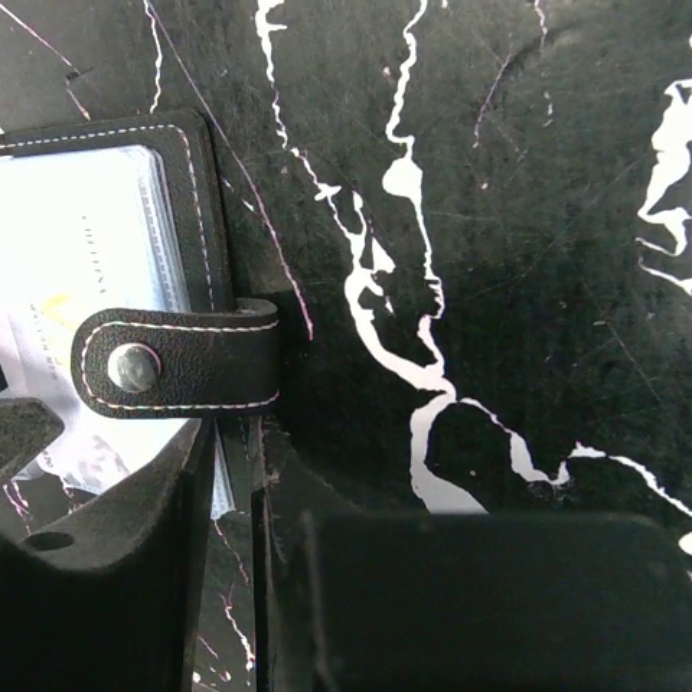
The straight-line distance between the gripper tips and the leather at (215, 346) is 3.7 cm.
